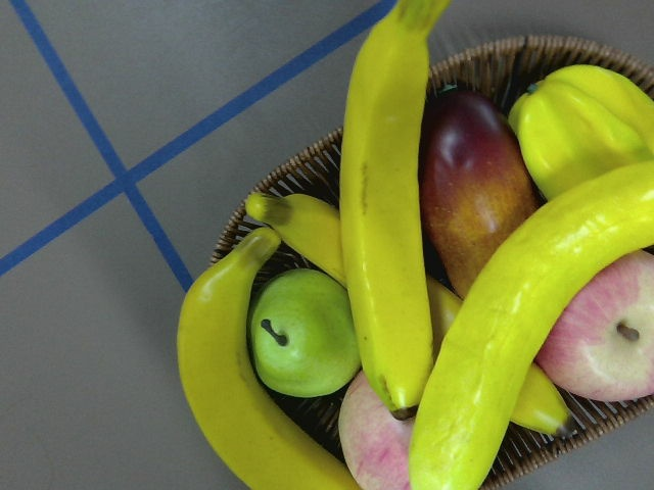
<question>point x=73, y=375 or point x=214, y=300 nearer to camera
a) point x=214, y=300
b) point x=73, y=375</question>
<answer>a</answer>
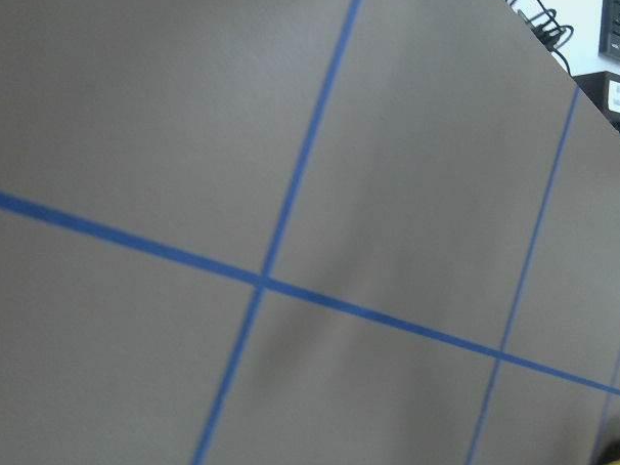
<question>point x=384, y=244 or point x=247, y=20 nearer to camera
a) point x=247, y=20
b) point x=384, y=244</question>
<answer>a</answer>
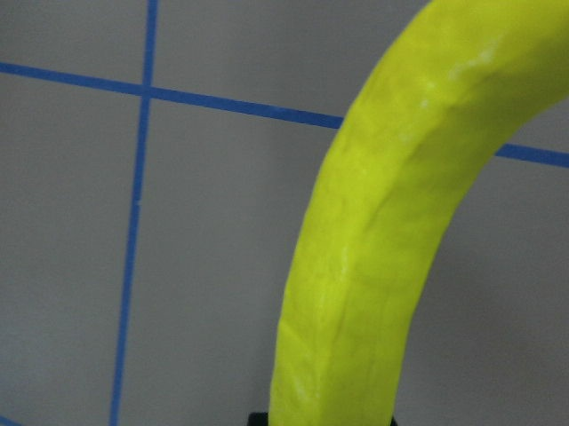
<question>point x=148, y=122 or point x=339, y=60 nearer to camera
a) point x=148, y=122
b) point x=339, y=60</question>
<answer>b</answer>
